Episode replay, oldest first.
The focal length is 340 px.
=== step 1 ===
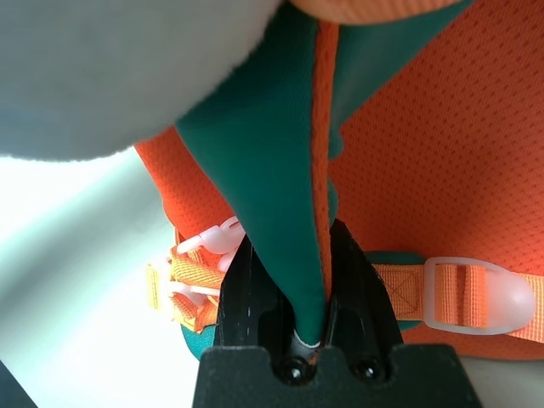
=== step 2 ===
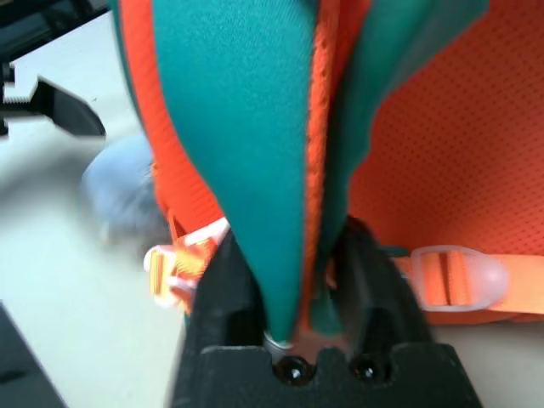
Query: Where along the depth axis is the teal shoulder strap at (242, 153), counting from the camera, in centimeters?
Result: around 7.4 centimeters
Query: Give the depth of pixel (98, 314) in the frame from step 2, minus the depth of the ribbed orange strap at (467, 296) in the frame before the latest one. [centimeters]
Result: 13.2 centimeters
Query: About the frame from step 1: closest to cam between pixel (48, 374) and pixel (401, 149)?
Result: pixel (401, 149)
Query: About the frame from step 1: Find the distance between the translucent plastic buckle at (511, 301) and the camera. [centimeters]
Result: around 12.1 centimeters
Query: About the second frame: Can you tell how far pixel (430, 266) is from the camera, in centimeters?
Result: around 14.3 centimeters
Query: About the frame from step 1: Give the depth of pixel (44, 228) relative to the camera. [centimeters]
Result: around 34.3 centimeters
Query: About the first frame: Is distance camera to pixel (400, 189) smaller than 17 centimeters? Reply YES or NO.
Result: YES
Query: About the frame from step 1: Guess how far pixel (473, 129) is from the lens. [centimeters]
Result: around 10.3 centimeters
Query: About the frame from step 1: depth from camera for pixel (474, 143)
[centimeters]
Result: around 10.5 centimeters
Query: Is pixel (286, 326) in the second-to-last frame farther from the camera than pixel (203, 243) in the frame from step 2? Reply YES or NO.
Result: NO
